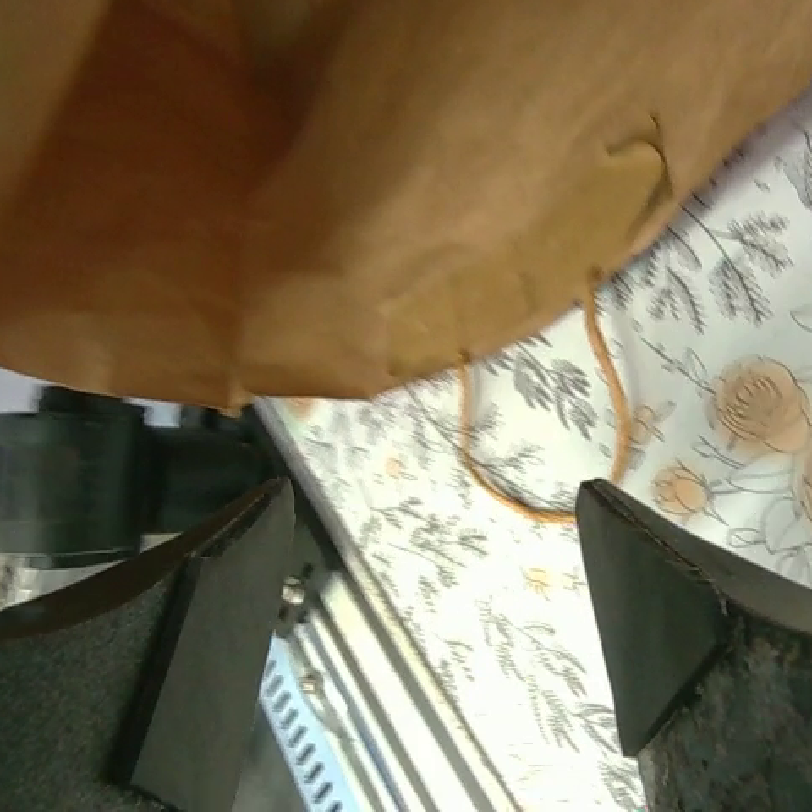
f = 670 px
In the left-right direction, the paper bag near (342, 271) is displaced from the claw by 0.048 m left.
Measured along the approach axis, the fingertips are short of the paper bag near (342, 271) by 0.191 m.
